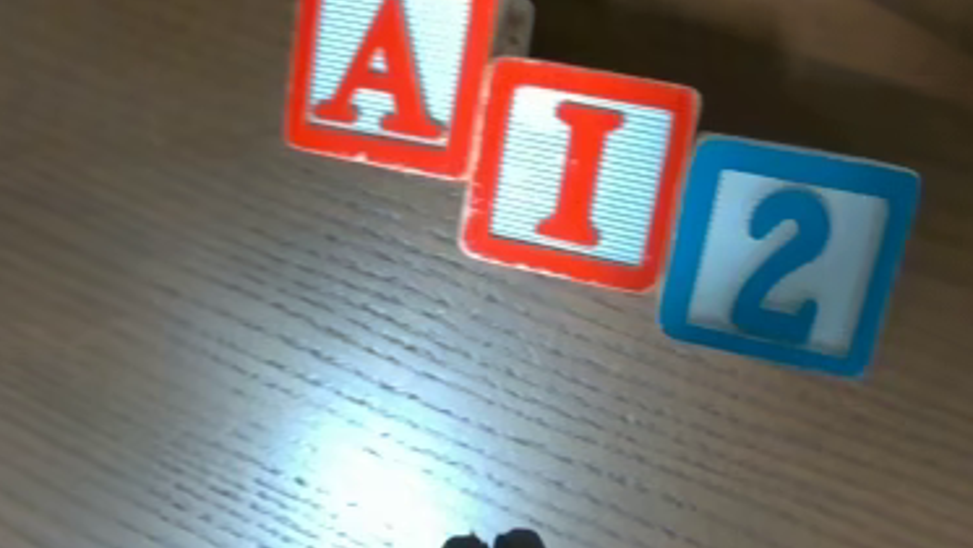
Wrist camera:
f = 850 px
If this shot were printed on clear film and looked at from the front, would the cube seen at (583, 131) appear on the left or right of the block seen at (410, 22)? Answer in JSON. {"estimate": "right"}
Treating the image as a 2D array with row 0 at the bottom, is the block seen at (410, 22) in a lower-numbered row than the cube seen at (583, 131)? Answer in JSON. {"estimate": "no"}
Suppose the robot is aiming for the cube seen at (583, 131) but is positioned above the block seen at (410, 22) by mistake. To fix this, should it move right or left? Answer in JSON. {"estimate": "right"}
